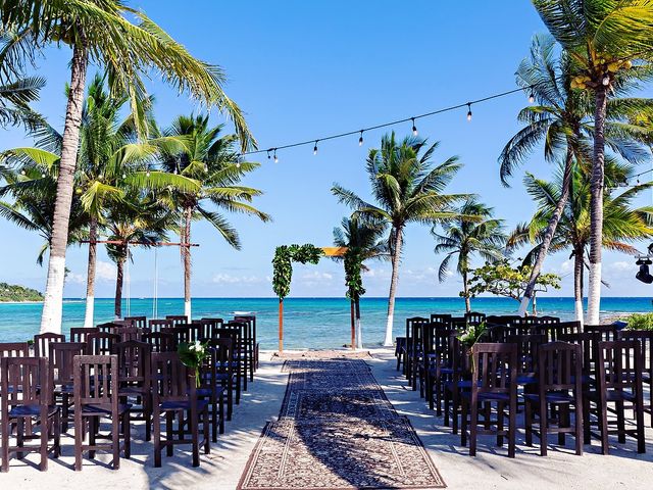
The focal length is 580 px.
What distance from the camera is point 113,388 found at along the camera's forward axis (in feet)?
16.1

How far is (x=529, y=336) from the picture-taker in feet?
20.0

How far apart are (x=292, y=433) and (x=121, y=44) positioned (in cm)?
522

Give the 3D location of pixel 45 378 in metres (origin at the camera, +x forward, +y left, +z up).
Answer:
(4.78, 2.33, -1.10)

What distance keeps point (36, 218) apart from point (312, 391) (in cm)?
1060

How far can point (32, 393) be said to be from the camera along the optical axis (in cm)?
493

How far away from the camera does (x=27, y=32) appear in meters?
9.42

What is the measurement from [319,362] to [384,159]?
745 cm

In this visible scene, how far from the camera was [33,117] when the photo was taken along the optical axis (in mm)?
11289

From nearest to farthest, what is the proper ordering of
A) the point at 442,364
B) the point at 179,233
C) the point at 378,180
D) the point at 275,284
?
the point at 442,364, the point at 275,284, the point at 378,180, the point at 179,233

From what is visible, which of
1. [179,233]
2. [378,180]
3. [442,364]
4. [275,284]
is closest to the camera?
[442,364]

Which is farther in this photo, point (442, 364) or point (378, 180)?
point (378, 180)

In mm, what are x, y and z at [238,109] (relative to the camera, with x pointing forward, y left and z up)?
(8938, 1369, 2098)

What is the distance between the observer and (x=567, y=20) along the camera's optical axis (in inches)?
363

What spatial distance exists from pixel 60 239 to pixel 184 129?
11.3 meters

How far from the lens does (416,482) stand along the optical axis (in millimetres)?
4402

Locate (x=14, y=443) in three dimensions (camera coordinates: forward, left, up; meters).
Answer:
(5.59, 3.02, -1.92)

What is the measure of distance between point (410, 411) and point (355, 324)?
401 inches

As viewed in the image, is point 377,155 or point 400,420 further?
point 377,155

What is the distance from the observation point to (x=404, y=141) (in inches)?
701

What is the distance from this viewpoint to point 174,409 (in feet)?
16.7

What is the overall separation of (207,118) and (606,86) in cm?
1313
